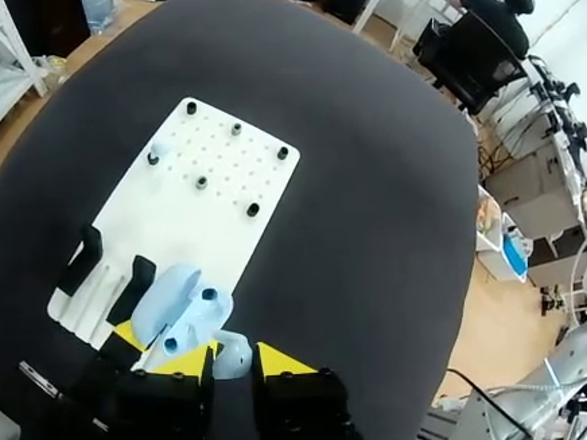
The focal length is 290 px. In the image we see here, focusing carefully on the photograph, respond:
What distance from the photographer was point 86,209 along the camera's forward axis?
0.240 metres

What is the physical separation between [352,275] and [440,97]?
1.552 feet

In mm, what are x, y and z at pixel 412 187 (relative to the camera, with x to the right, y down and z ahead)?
(177, -50, 394)

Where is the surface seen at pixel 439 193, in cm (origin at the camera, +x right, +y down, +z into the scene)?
(23.7, -4.7, 41.5)

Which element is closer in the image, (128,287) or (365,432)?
(128,287)

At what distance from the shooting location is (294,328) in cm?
27.6

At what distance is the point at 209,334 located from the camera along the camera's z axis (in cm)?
13.5

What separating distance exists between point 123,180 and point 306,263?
8.43 inches

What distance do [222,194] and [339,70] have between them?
1.008ft

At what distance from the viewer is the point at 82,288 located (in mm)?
212

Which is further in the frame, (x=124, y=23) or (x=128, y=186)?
(x=124, y=23)

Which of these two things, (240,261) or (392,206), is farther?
(392,206)

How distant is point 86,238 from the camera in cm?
20.4

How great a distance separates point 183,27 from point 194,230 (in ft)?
1.154

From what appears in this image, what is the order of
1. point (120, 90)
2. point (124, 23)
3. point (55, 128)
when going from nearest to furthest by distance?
point (55, 128) → point (120, 90) → point (124, 23)

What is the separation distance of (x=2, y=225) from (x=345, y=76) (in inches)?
21.04

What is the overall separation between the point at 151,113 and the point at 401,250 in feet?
1.169

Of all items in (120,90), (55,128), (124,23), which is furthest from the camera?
(124,23)

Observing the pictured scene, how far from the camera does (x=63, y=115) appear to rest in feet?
0.850

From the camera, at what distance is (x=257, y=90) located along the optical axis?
0.357m

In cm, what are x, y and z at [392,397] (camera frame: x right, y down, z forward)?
(13.5, 21.4, 29.1)

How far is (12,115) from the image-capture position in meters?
0.849

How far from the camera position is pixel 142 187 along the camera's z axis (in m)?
0.263
